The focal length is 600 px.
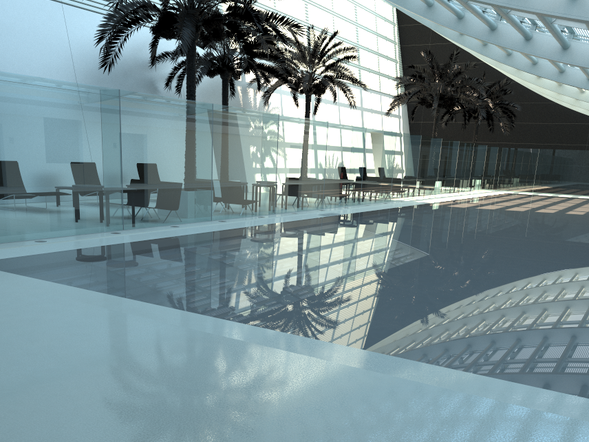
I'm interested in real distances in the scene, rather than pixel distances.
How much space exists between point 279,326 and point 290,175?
39.1 ft

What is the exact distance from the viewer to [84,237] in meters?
10.9

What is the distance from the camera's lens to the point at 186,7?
49.5 feet

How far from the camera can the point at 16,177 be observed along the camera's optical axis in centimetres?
1001

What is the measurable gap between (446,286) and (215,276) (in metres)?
3.17

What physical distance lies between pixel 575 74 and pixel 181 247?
16.7 metres

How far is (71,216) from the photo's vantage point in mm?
10990

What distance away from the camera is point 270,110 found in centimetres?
2856

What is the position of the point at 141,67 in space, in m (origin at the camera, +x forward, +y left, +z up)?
(21.75, 5.27, 5.19)

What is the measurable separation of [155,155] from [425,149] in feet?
55.2

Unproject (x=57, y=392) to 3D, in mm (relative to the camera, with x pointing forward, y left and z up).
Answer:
(3833, 1582, -1127)

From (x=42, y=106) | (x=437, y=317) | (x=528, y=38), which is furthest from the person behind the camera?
(x=528, y=38)

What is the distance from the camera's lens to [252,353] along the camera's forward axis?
15.9ft

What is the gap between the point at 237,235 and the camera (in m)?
12.6

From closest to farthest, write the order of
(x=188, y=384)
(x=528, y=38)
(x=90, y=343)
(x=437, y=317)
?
(x=188, y=384), (x=90, y=343), (x=437, y=317), (x=528, y=38)

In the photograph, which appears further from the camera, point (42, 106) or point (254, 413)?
point (42, 106)

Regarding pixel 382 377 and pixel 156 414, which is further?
pixel 382 377

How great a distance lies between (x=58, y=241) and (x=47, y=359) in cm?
627

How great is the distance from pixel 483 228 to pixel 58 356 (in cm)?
1364

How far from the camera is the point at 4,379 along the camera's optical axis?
400 centimetres

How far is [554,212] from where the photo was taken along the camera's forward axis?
2338 cm

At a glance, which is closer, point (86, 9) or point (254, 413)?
point (254, 413)

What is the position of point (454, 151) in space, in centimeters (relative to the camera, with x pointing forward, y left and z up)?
(3084, -787, 333)
